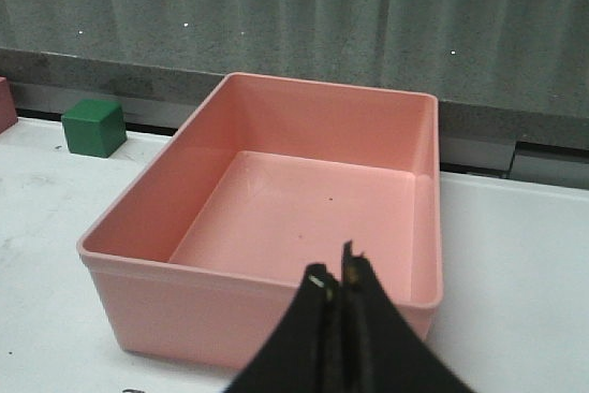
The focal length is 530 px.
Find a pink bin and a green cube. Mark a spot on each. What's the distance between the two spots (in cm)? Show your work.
Pink bin: at (285, 169), depth ≈ 61.8 cm
Green cube: at (94, 124), depth ≈ 60.3 cm
Difference across the image ≈ 22.1 cm
Depth difference = 61.8 - 60.3 = 1.5 cm
Straight-line distance = sqrt(difference across the image^2 + depth difference^2) = sqrt(22.1^2 + 1.5^2) = 22.2 cm
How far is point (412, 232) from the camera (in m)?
0.531
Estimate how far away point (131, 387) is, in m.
0.377
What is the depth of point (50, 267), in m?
0.471
